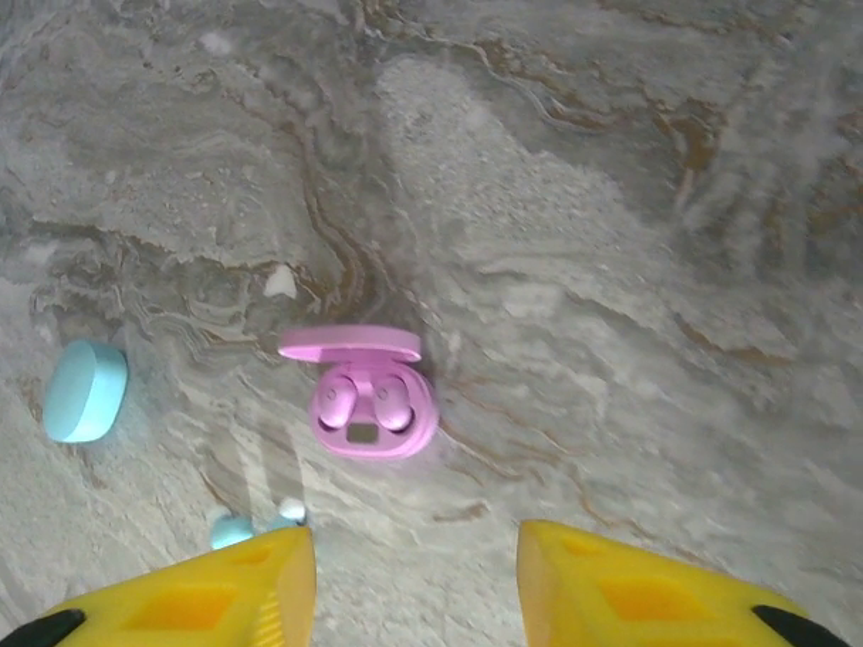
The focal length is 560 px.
[request] Tell me the coordinates of the pinkish earbud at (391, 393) in the camera's frame of reference, where the axes are x right, y down, z forward, in inches.
[reply] (-0.3, 0.8, 8.8)
